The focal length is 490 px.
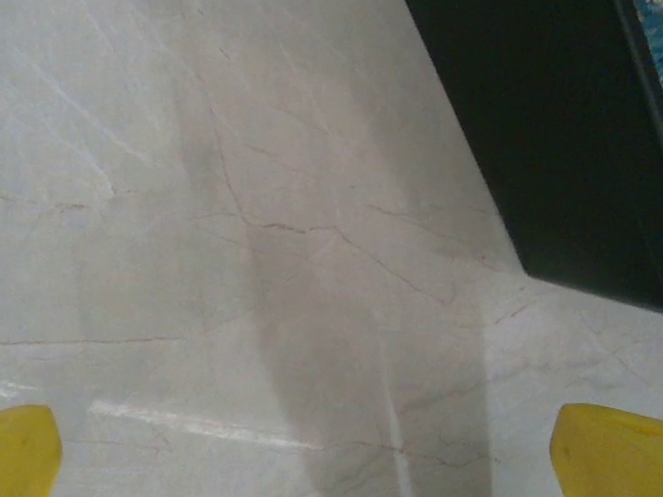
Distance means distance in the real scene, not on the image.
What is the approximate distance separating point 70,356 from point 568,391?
218mm

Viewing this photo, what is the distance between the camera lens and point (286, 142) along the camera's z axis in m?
0.183

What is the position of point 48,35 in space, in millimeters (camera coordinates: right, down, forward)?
(-93, -70, 155)

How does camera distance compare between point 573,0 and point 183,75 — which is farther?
point 183,75

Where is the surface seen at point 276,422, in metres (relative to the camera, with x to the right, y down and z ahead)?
(-0.022, 0.070, 0.197)

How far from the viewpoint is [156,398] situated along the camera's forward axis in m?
0.181

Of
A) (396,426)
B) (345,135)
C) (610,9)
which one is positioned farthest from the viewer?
(396,426)

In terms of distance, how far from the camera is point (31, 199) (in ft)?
0.524

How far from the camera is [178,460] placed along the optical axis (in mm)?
187

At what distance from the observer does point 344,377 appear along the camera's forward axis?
20.3cm

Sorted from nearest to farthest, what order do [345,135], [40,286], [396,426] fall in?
[40,286], [345,135], [396,426]

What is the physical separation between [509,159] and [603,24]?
0.221 feet

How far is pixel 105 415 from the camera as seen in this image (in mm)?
177

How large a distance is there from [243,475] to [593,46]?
188 millimetres

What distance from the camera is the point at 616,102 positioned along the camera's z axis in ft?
0.429

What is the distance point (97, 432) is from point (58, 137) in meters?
0.107

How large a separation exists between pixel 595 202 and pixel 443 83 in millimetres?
75

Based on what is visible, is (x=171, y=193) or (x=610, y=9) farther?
(x=171, y=193)

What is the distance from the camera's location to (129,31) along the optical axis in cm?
16.2

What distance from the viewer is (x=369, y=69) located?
18.9cm

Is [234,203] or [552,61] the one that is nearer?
[552,61]

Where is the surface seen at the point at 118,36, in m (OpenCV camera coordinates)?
(-0.072, -0.072, 0.161)

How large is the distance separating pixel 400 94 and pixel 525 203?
0.064 meters
